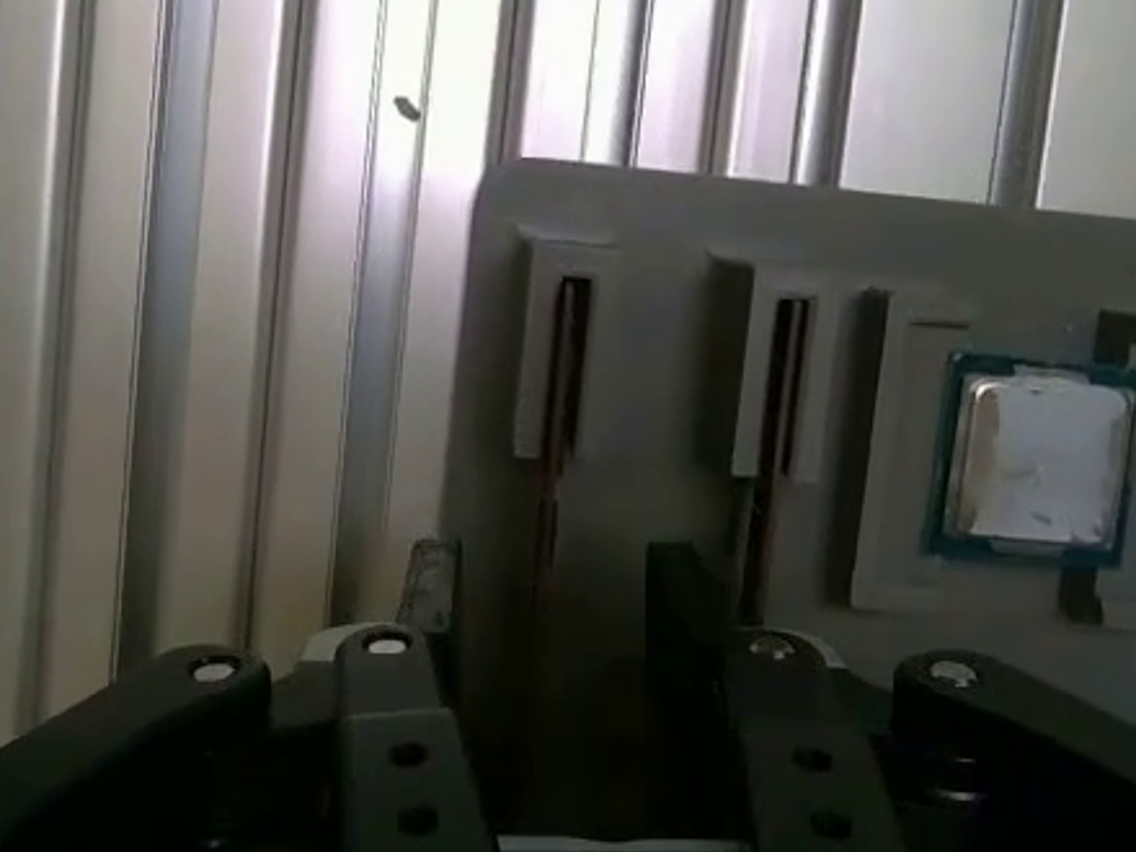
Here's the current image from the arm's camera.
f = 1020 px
The range from the camera to the grey holder is 18.4 cm.
Measured across, the processor chip comes to 3.5 cm.
A string stretched from the processor chip at (x=1044, y=458) to the grey holder at (x=688, y=220) would measure 7.6 cm.
